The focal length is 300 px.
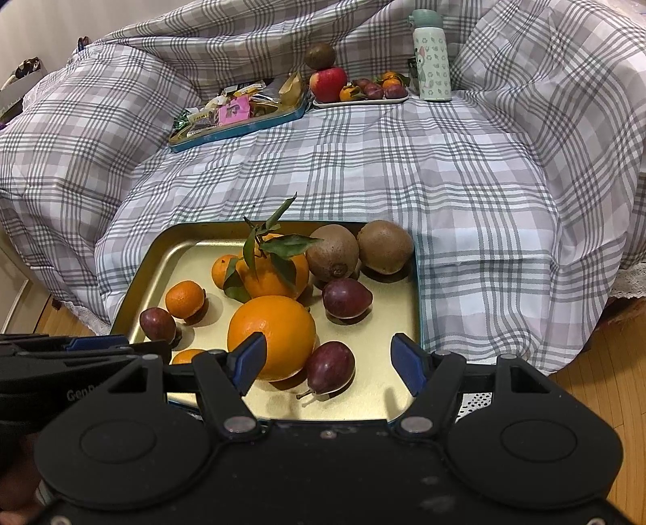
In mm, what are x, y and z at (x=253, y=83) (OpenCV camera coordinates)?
(-181, -426, 600)

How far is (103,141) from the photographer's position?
42.7 cm

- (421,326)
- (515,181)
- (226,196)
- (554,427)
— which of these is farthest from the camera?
(226,196)

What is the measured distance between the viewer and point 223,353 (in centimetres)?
10.2

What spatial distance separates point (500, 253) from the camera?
0.903 ft

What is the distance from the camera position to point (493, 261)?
27.7 centimetres

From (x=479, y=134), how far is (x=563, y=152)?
0.14m

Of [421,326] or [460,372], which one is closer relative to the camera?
[460,372]

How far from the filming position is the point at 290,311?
0.23 metres

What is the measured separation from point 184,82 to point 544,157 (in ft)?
2.59

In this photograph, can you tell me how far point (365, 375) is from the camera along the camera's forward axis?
0.24 meters

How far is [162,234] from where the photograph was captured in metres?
0.34

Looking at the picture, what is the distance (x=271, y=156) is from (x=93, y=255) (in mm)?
365

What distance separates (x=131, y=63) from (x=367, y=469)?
0.84m

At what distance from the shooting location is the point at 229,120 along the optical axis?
520mm

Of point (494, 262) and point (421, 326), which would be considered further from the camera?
point (494, 262)

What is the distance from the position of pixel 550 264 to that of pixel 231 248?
365 mm

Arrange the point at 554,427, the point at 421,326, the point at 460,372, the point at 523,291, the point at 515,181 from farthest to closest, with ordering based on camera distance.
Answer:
1. the point at 515,181
2. the point at 523,291
3. the point at 421,326
4. the point at 460,372
5. the point at 554,427

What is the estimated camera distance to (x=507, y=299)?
0.28 m

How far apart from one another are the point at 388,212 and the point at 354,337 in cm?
13.8

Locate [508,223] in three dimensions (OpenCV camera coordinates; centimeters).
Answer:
(19.3, -4.6, 28.4)

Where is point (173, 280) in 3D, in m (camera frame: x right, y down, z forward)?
(-0.191, 0.019, 0.332)

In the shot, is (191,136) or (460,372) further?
(191,136)
